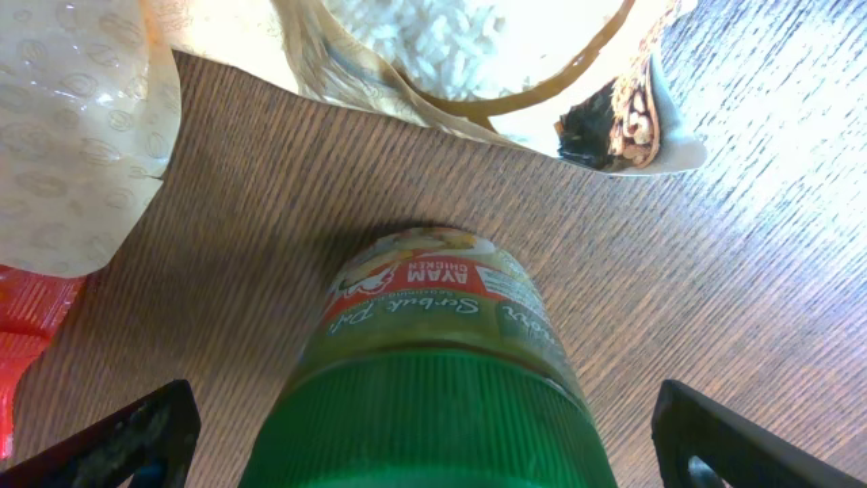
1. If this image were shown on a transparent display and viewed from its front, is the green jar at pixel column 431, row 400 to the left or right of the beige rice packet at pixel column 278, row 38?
right
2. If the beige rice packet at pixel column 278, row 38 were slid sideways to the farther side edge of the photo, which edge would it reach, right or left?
right
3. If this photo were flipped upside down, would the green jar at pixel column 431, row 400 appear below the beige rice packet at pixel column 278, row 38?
no
